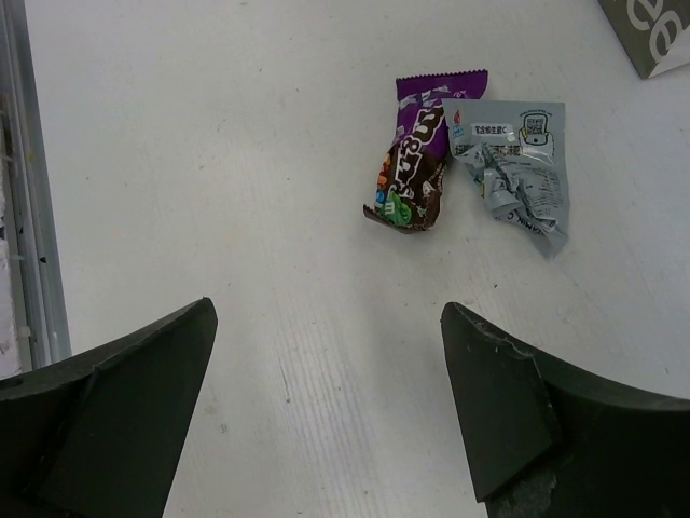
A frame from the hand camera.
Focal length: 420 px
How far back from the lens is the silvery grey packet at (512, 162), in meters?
0.252 meters.
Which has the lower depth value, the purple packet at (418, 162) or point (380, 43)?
The purple packet at (418, 162).
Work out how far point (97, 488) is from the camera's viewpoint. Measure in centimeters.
8.1 centimeters.
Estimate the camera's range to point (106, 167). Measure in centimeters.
33.6 centimeters.
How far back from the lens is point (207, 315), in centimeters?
14.6 centimeters.
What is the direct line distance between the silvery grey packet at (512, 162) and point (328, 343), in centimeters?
15.9 centimeters.
